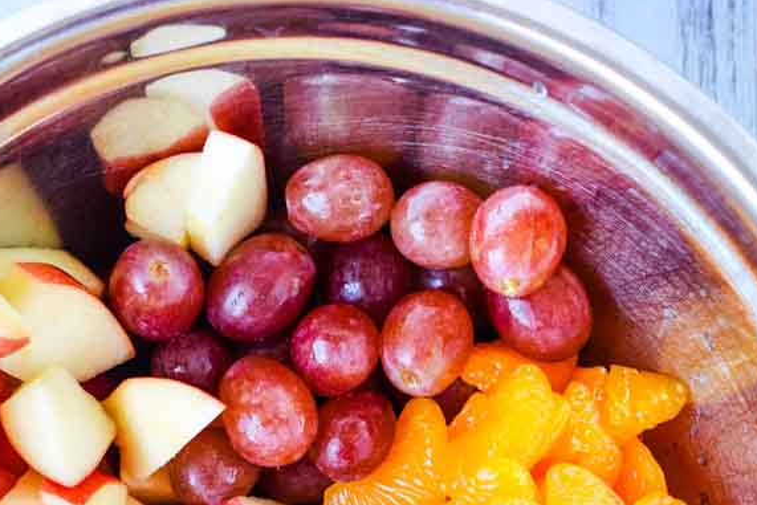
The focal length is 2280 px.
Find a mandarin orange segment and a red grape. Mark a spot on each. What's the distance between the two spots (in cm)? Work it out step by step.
Mandarin orange segment: at (389, 489), depth ≈ 46.7 cm
Red grape: at (268, 412), depth ≈ 45.4 cm
Offset in the image plane ≈ 2.9 cm
Depth offset = 46.7 - 45.4 = 1.3 cm
Distance = √(offset in the image plane² + depth offset²) = √(2.9² + 1.3²) = 3.2 cm
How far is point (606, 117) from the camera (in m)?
0.439
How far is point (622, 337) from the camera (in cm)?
47.0
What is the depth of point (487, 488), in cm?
45.1
